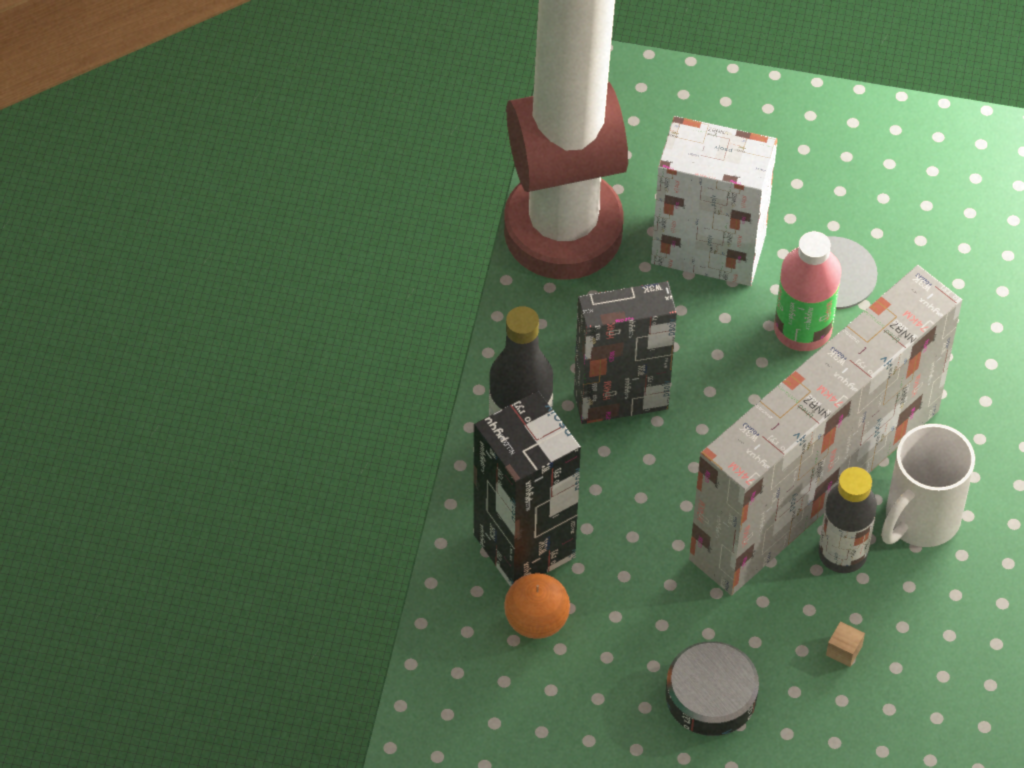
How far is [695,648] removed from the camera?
3246mm

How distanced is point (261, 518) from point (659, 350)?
98.4 cm

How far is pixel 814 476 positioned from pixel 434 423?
1.064 m

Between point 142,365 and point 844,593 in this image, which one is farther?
point 142,365

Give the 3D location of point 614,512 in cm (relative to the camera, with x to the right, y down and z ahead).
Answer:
(9.9, 12.4, 336.5)

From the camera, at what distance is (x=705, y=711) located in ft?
10.534

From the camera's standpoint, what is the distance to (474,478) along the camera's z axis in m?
3.259

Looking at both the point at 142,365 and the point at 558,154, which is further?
the point at 142,365

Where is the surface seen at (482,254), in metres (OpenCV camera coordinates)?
(-0.037, -0.163, 4.405)

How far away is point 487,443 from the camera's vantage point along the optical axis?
3.171 metres

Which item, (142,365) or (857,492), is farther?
(142,365)

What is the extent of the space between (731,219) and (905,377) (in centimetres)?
25.8

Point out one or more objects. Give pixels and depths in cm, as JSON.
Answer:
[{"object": "box", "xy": [822, 428], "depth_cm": 320.4}, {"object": "block", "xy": [845, 644], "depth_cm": 326.1}]

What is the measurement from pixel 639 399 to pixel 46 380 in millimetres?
1133

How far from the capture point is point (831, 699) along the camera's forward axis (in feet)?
10.689

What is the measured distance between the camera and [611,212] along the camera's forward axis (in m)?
3.514

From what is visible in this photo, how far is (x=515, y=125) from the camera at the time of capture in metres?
3.386

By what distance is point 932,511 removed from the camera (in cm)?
329.2
